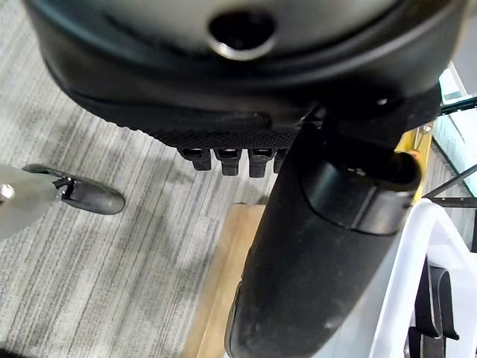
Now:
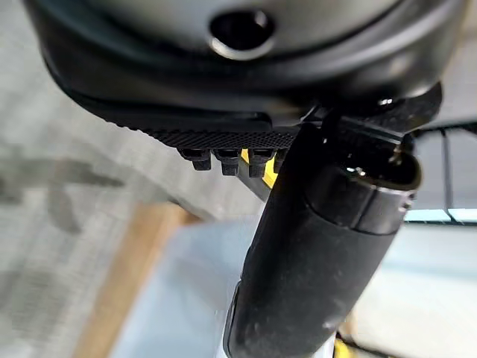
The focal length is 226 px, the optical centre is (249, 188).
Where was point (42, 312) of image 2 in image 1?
[168, 306]
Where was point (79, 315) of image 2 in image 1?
[197, 310]
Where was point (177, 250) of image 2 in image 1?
hidden
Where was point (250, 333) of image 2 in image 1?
on the gripper
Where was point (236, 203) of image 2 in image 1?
hidden
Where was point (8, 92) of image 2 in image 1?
hidden
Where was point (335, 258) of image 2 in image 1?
on the gripper
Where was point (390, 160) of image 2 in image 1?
on the gripper
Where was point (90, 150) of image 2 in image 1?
hidden
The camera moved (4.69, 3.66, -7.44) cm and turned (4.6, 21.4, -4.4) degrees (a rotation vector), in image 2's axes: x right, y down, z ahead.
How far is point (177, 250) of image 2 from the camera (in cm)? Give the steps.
In image 1: hidden, so can't triangulate
Depth by eye: about 51.4 cm
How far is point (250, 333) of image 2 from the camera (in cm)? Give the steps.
In image 1: it moves with the camera, so can't triangulate
Depth by eye: about 8.5 cm
